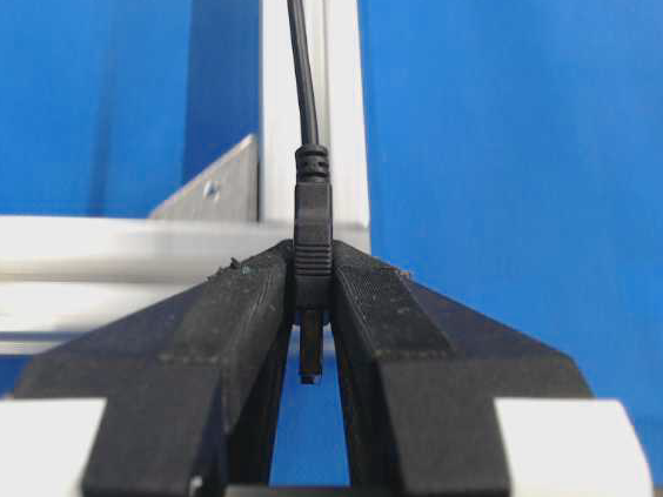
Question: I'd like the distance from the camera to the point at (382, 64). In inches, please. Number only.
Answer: 10.4

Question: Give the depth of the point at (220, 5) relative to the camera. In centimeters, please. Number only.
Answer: 26.1

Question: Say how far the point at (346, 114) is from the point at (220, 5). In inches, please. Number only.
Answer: 2.9

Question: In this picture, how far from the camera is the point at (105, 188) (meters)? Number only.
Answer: 0.227

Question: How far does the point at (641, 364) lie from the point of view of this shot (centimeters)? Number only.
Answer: 23.3

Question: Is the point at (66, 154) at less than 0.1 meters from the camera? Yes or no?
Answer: no

